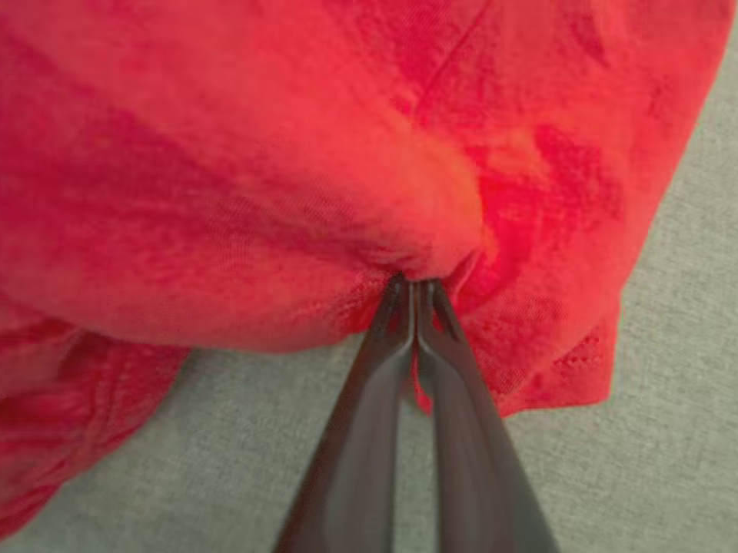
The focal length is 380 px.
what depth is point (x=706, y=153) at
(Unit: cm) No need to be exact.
11 centimetres
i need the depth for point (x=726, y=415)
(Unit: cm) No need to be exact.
10 centimetres
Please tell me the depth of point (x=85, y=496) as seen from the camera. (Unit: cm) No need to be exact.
10 centimetres
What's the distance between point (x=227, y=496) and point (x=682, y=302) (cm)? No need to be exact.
14 centimetres
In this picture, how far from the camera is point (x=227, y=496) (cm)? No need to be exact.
10 centimetres
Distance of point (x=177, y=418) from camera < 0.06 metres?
no
